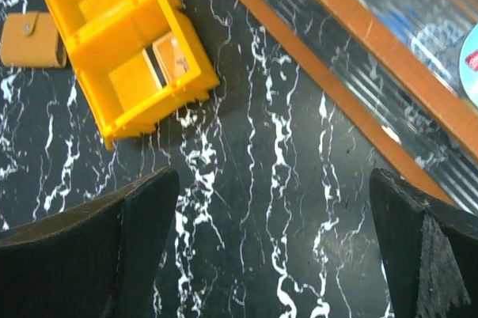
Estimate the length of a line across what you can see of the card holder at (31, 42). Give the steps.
True size ≈ 8.0 cm
Edges: (33, 12), (33, 66)
Apparent size = 66 - 12 = 54 px
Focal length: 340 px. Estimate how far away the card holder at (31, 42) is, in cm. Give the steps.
Distance = focal length × true size / apparent size = 340 × 8.0 / 54 = 50.4 cm
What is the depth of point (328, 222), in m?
0.405
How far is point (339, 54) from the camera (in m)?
0.410
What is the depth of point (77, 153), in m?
0.493
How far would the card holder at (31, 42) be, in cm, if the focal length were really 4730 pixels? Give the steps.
Distance = focal length × true size / apparent size = 4730 × 8.0 / 54 = 700.7 cm
